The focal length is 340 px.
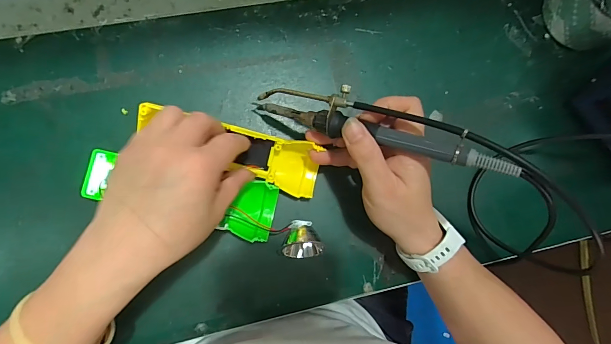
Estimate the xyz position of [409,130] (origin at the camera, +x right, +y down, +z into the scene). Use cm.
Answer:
(7.9, -3.2, 26.2)

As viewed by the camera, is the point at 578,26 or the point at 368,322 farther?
the point at 368,322

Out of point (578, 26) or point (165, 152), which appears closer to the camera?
point (165, 152)

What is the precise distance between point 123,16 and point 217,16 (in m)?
0.086

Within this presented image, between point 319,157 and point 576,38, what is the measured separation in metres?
0.306

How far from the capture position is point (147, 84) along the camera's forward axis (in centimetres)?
32.2

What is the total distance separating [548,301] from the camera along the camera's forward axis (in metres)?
0.671

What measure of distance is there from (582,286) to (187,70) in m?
0.699

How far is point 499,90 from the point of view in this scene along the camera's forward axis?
1.202ft

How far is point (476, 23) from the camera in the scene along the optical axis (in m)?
0.369

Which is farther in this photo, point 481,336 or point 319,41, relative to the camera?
point 319,41

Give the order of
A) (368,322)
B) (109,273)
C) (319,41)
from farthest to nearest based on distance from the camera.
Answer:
(368,322), (319,41), (109,273)

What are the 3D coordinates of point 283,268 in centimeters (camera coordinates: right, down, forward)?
(-2.1, 9.1, 32.6)

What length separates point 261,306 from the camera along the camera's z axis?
323 mm

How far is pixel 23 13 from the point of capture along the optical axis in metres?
0.312

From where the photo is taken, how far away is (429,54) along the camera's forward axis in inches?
14.13

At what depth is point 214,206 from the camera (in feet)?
0.785

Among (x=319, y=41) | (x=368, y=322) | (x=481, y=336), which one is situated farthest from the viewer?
(x=368, y=322)

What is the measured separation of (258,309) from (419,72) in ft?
0.927

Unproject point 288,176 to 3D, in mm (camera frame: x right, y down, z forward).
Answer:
(-16, 4, 325)

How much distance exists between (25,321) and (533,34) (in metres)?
0.509

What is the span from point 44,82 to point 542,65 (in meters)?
0.497

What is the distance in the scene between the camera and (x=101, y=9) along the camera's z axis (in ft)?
1.053
